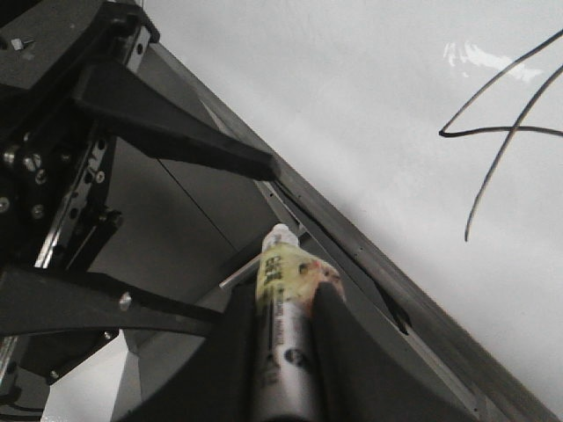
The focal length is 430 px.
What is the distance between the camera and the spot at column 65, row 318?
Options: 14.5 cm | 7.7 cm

14.5 cm

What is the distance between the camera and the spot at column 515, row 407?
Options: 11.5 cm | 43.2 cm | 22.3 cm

22.3 cm

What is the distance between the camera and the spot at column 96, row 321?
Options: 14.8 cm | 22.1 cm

14.8 cm

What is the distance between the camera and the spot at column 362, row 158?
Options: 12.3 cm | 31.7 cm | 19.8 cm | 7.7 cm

31.7 cm

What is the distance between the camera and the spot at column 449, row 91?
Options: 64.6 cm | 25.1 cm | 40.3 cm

25.1 cm

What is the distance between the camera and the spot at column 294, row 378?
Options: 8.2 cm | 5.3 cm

8.2 cm

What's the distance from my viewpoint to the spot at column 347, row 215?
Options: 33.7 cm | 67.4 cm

33.7 cm

